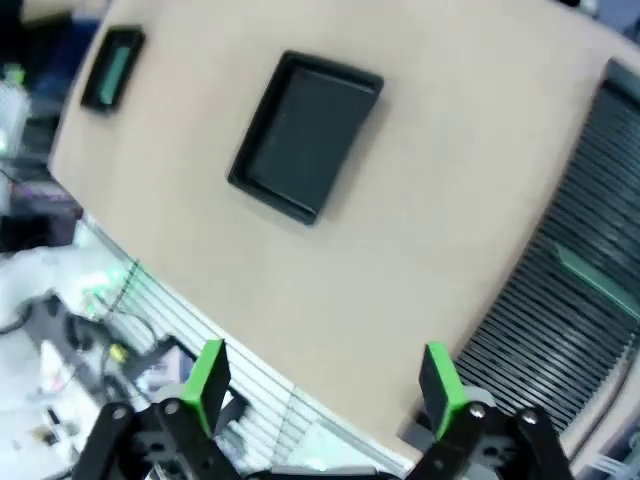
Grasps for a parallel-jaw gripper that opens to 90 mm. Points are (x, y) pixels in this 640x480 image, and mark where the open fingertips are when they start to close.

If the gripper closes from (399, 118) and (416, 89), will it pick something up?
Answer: No

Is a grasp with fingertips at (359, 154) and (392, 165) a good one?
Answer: No

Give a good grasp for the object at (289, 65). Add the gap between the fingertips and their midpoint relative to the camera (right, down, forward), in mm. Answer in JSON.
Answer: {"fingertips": [[338, 145], [369, 157]], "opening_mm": 42, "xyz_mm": [40, -113, 402]}

